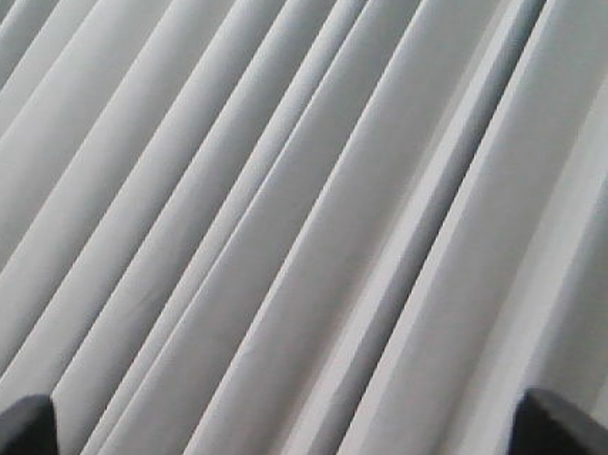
measured depth of the point at (479,27): 839 mm
the point at (299,81) to the point at (527,194) straight line: 344 mm
the point at (419,437) z distance from camera: 702 mm
